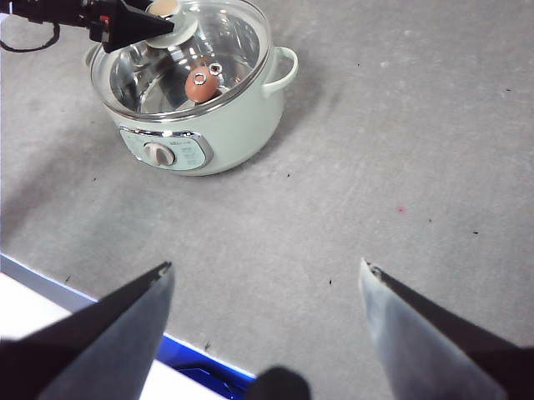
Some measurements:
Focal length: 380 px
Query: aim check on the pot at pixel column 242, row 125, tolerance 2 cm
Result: no
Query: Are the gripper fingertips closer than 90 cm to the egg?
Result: yes
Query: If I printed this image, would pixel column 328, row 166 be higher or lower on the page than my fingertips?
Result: higher
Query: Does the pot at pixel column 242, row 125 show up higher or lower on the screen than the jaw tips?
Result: higher
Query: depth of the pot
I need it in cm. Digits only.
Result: 47.0
